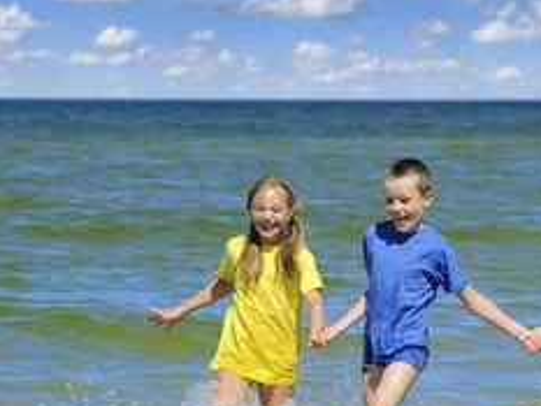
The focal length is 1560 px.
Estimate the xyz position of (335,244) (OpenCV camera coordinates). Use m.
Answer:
(0.70, 0.45, 16.81)

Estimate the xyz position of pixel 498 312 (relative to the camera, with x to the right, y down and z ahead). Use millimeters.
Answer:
(1008, 483, 6858)

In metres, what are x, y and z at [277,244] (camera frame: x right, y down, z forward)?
(0.03, 0.20, 7.35)

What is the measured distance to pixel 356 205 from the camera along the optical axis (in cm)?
2254

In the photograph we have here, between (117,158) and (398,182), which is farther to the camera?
(117,158)

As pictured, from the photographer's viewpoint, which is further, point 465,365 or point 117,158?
point 117,158

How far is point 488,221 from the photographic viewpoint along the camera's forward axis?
19020mm

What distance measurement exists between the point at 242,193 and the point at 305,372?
14.6 meters

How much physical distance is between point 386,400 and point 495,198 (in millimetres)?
16875

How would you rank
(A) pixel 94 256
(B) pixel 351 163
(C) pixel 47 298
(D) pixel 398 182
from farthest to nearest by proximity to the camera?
(B) pixel 351 163 → (A) pixel 94 256 → (C) pixel 47 298 → (D) pixel 398 182

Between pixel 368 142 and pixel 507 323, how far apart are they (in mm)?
44339

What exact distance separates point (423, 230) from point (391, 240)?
0.49 feet

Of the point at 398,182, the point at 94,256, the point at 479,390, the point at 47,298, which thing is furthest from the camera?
the point at 94,256

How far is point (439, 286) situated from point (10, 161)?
2811 cm

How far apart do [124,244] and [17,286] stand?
138 inches

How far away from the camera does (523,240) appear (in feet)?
55.9

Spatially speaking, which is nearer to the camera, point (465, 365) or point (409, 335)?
point (409, 335)

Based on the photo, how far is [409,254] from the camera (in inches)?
268

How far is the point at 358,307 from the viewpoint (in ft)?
22.9

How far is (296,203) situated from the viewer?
7382mm

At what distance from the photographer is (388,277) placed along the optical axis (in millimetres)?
6839

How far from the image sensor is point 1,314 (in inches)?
453

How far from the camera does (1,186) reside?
24.9 meters
